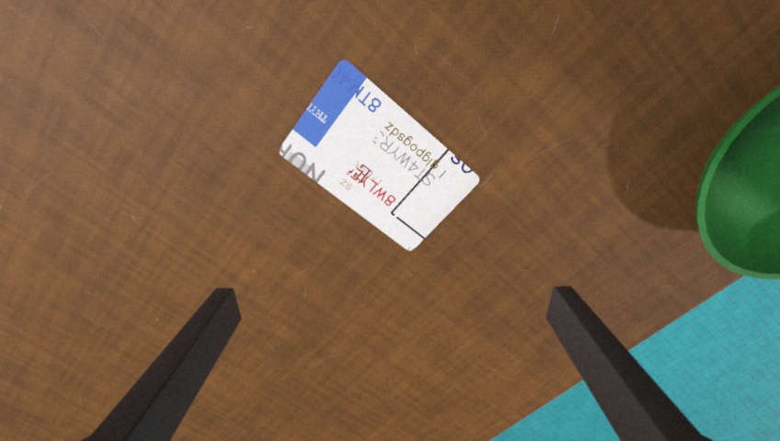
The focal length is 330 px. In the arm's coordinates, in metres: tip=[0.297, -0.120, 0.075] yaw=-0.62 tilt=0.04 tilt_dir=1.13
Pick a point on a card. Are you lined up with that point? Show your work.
Card: at (377, 158)
Going straight down, the gripper lands at: (393, 211)
Error right in the picture ≈ -0.008 m
Error up in the picture ≈ 0.028 m
Picture right, in the arm's axes = (cos(yaw), sin(yaw)) = (cos(-0.62), sin(-0.62)) = (0.814, -0.581)
Picture up, in the arm's axes = (-sin(yaw), cos(yaw)) = (0.581, 0.814)
Move = error right × picture right + error up × picture up = -0.008 × (0.814, -0.581) + 0.028 × (0.581, 0.814) = (0.010, 0.027) m
New position = tip + move = (0.297, -0.120) + (0.010, 0.027) = (0.307, -0.093) m
Distance to move = √(0.010² + 0.027²) = 0.029 m
Lined up (within 0.02 m)? 0.029 ≥ 0.02, so no
